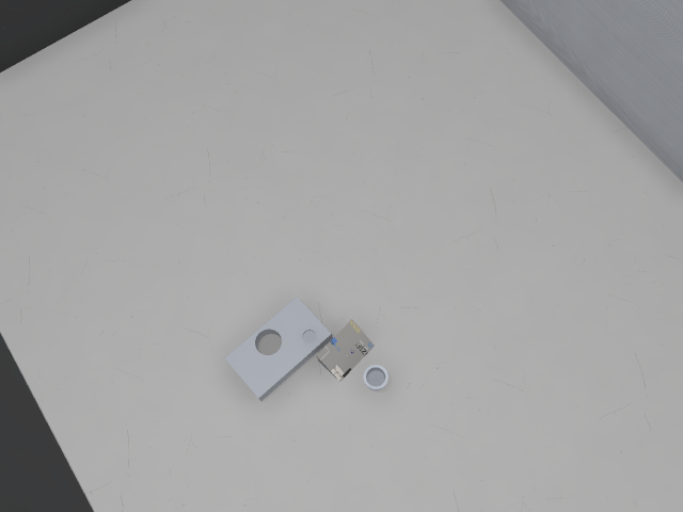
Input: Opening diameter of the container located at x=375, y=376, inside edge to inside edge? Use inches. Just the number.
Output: 1
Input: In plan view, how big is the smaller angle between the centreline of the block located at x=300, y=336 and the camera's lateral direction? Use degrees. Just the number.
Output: 42
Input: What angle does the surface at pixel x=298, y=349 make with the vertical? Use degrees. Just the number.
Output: 90
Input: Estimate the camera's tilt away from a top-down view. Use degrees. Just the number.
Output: 22
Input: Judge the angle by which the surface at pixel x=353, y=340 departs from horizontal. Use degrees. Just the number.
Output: 38
